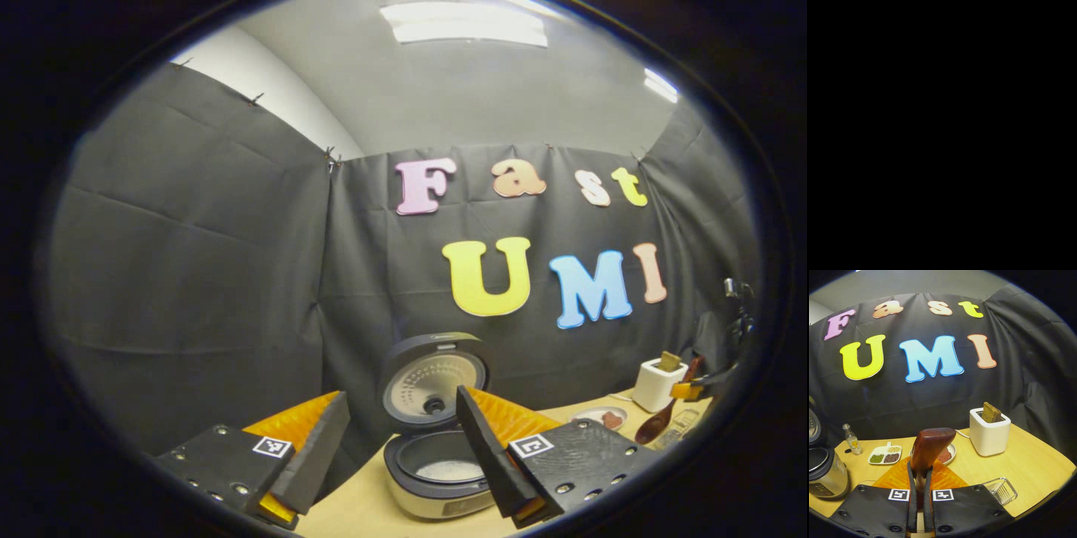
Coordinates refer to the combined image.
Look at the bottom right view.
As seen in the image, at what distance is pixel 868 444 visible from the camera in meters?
0.596

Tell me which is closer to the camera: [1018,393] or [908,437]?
[908,437]

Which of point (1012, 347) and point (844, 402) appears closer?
point (844, 402)

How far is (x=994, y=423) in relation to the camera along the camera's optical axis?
393mm

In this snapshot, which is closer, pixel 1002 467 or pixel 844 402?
pixel 1002 467

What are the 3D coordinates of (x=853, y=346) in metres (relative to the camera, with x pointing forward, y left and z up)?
(0.537, 0.567, 0.450)

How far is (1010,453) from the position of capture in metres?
0.398

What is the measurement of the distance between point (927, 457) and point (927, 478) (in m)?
0.023

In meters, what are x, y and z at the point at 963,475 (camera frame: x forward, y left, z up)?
(0.338, -0.085, -0.275)

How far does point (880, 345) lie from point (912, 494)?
0.818 meters

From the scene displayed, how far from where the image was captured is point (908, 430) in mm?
733

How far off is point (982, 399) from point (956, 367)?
296mm

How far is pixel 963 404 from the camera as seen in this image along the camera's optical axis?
0.775 metres

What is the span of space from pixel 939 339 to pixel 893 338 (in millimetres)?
302

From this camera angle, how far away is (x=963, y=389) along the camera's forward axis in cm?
75.9

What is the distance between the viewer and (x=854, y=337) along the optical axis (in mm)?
531

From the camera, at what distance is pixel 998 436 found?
390mm
